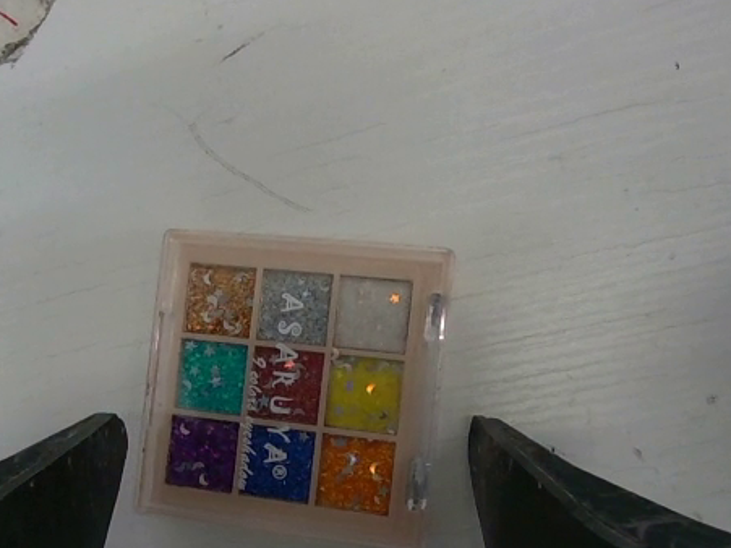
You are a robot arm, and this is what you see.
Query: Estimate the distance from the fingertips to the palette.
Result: 1.2 cm.
